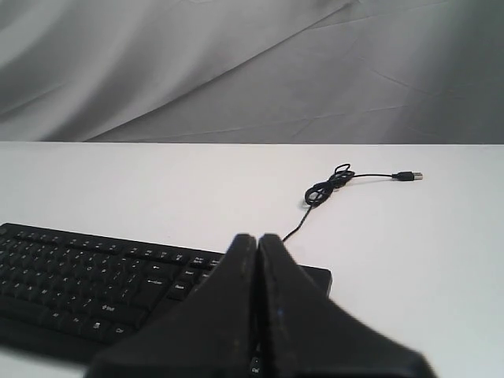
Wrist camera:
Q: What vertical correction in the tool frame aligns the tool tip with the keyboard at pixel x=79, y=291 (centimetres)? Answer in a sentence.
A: In the wrist view, the vertical jog that puts the tool tip in line with the keyboard at pixel x=79, y=291 is 16.5 centimetres down.
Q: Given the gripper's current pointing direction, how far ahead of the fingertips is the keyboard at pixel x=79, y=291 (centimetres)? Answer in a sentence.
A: For the fingertips to be even with the keyboard at pixel x=79, y=291, the arm must advance 21.5 centimetres.
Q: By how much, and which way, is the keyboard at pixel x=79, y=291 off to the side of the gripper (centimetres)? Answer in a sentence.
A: Lining my fingers up with the keyboard at pixel x=79, y=291 takes a sideways move of 16.4 centimetres to the left.
